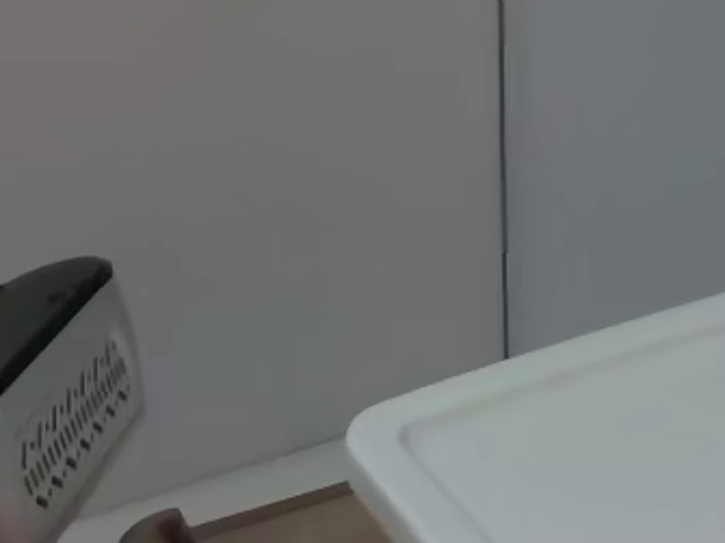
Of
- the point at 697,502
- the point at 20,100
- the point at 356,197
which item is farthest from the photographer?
the point at 356,197

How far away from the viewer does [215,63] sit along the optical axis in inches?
27.81

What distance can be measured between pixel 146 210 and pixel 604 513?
41.7 cm

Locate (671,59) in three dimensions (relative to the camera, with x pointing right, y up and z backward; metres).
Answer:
(0.154, 0.106, -0.711)

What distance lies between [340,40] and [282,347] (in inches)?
7.50

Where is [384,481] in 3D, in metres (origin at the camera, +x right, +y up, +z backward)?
(0.006, -0.059, -0.375)

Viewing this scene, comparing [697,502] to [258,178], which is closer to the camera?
[697,502]

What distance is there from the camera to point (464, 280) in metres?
0.86

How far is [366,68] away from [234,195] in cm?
10.0

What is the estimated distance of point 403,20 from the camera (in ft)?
2.45

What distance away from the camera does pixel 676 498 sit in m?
0.37

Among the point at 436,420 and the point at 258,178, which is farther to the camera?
the point at 258,178

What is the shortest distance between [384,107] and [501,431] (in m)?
0.40

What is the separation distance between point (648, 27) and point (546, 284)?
7.57 inches

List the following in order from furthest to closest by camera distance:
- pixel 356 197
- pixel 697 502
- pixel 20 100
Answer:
pixel 356 197 → pixel 20 100 → pixel 697 502

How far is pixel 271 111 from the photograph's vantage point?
73.5 centimetres

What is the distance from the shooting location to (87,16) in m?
0.66

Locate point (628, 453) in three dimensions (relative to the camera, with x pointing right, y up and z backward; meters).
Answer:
(0.073, -0.051, -0.382)

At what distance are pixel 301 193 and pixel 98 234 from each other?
121mm

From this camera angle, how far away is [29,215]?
69.4cm

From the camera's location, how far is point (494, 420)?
0.40 meters

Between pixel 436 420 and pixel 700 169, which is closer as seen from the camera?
pixel 436 420

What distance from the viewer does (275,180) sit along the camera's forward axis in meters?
0.76
